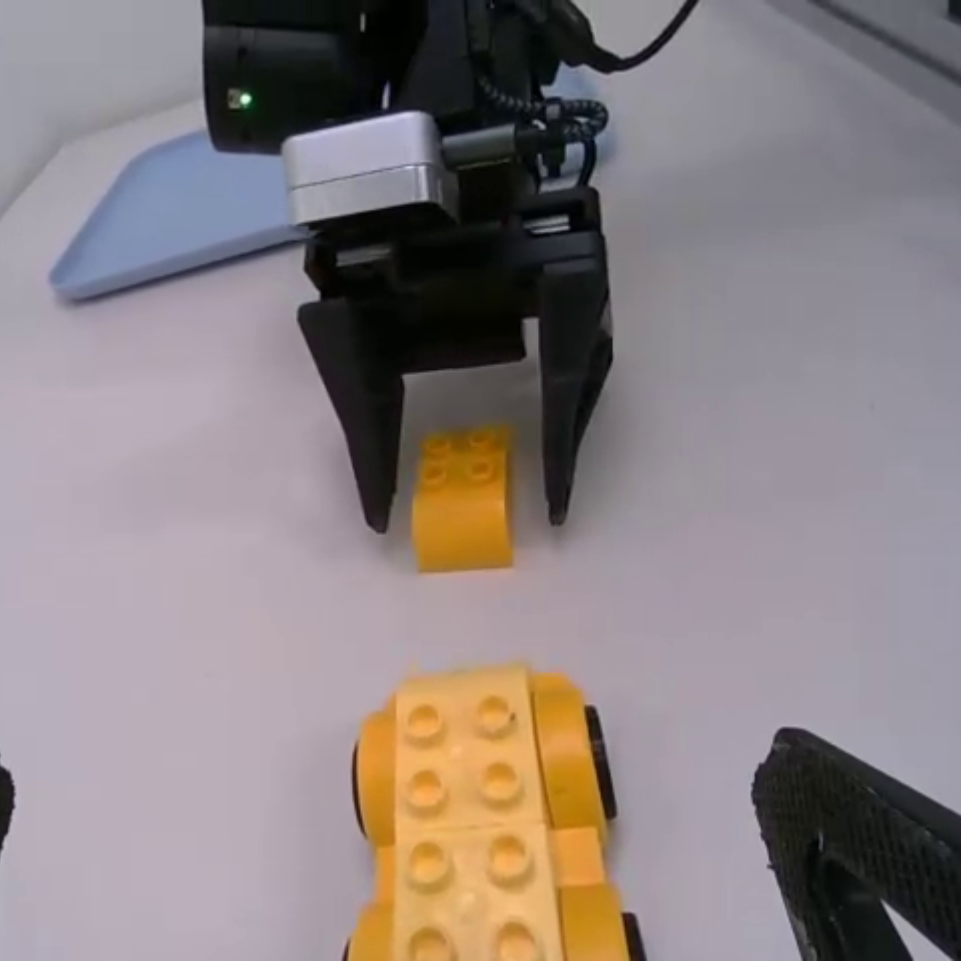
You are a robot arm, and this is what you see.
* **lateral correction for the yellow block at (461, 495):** right
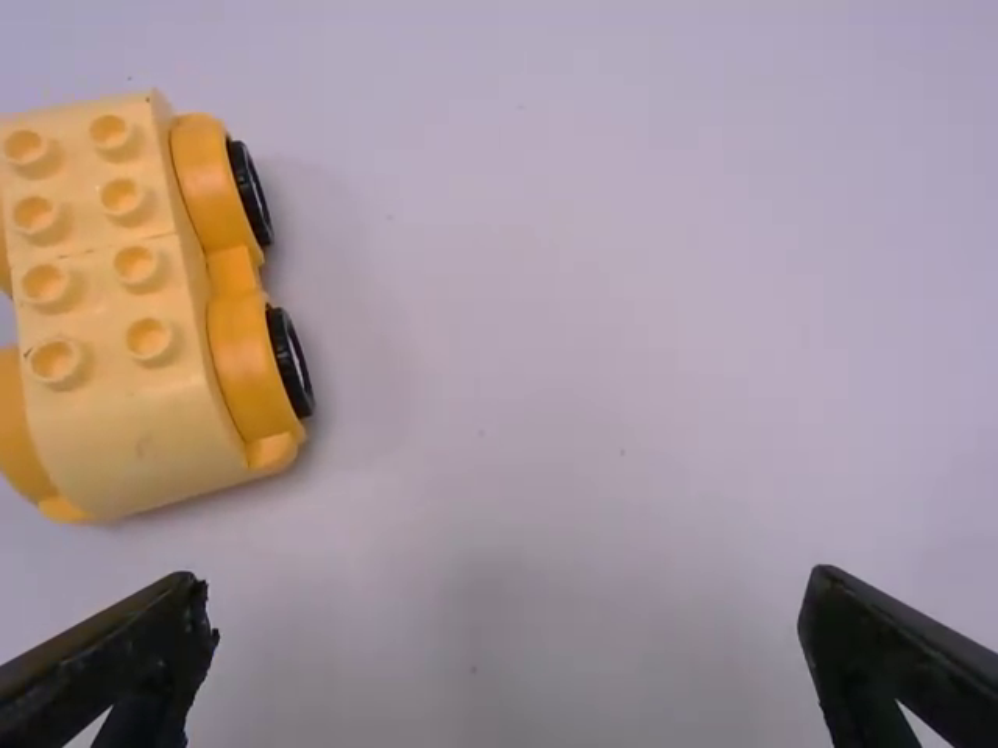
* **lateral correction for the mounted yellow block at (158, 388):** left
